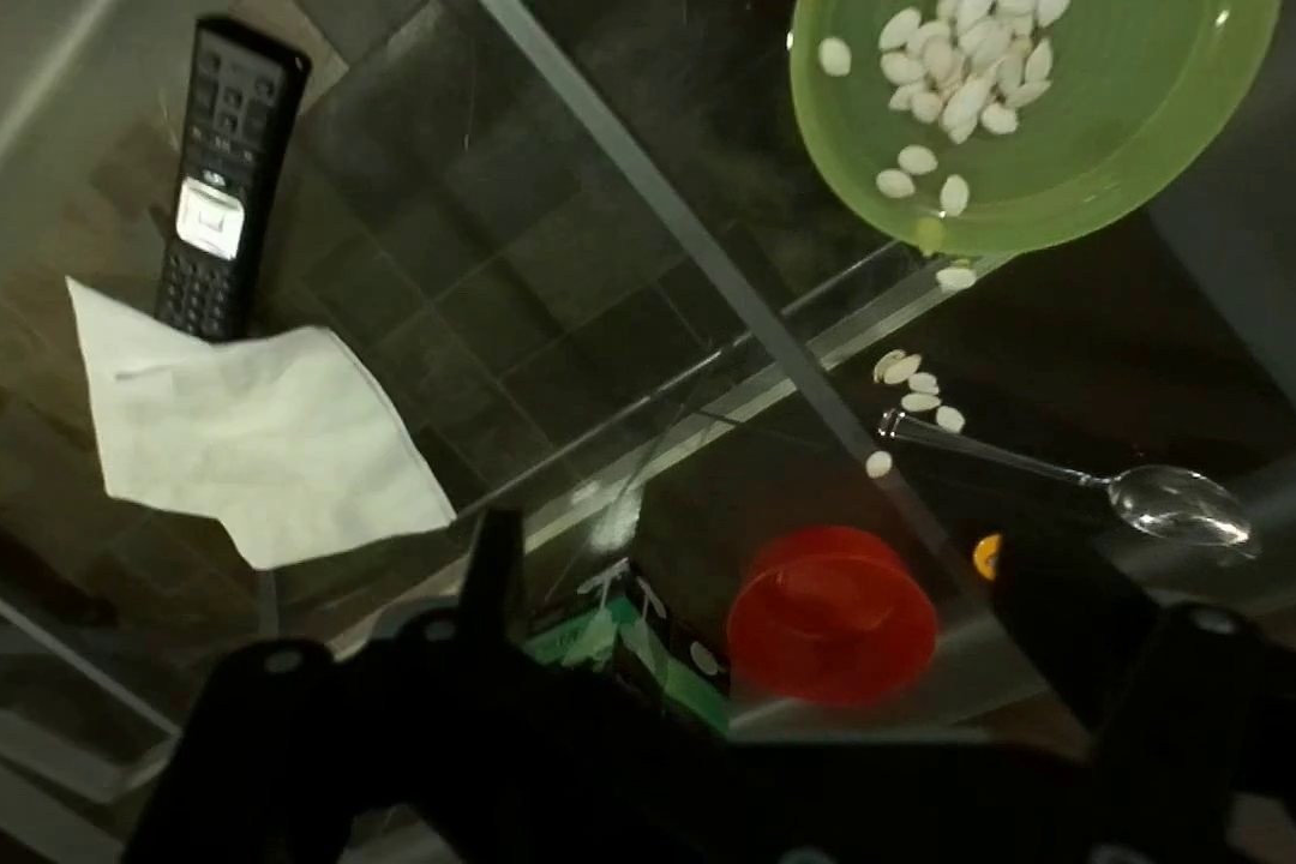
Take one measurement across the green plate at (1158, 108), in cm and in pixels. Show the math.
Real span ≈ 17.5 cm
Opposite edges: (799, 129), (1222, 129)
Span in pixels = 1222 − 799 = 423 px
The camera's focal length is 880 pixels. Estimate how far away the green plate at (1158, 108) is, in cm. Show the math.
Distance from the camera = focal length × real span ÷ span in pixels = 880 × 17.5 ÷ 423 = 36.4 cm
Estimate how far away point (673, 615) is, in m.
0.585
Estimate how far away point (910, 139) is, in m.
0.402
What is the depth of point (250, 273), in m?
0.479
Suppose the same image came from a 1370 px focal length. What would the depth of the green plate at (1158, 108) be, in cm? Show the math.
Distance from the camera = focal length × real span ÷ span in pixels = 1370 × 17.5 ÷ 423 = 56.7 cm
